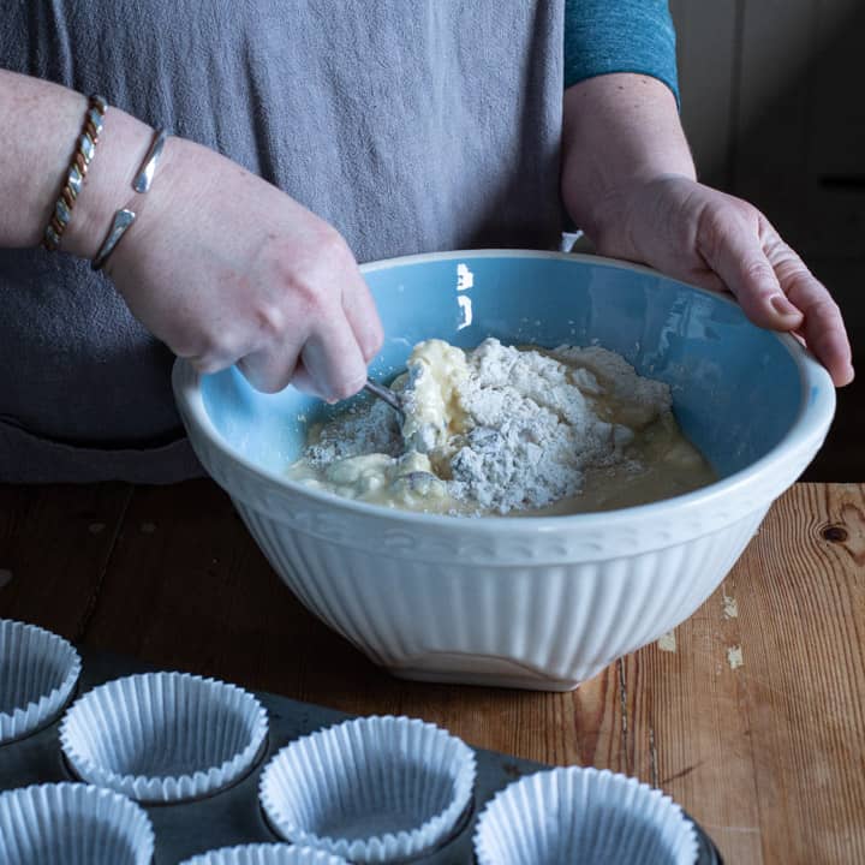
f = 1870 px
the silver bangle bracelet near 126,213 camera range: 70.1 centimetres
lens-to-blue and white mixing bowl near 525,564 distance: 65.6 centimetres
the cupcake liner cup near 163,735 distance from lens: 71.9 centimetres
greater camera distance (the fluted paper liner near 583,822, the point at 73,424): the point at 73,424
